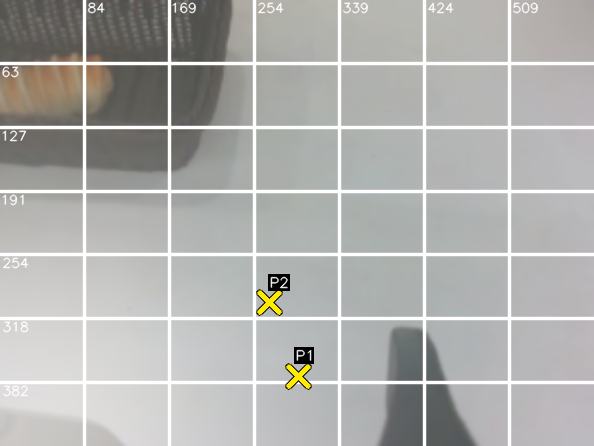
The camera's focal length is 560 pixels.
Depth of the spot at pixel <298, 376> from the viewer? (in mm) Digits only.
432
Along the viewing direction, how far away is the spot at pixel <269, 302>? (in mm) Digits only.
462
